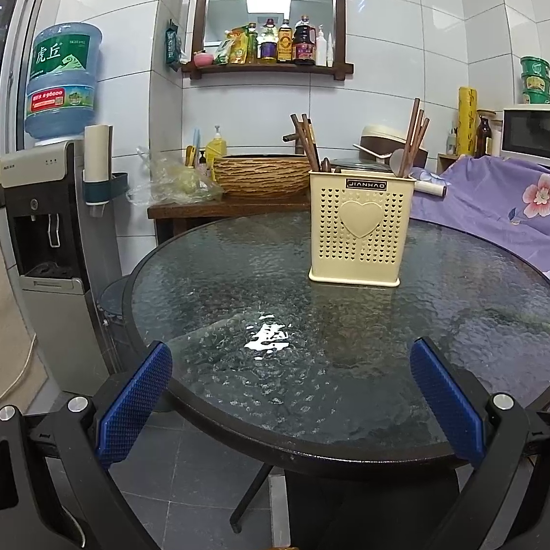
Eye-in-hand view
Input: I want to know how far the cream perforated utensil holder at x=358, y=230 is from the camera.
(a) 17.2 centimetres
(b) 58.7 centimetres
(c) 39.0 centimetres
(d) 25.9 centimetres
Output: (c)
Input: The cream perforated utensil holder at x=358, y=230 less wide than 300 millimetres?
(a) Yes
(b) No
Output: (a)
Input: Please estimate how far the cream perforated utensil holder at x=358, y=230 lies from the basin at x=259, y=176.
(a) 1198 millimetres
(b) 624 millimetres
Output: (b)
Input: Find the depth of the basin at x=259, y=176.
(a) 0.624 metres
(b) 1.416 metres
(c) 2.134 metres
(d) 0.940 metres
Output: (d)
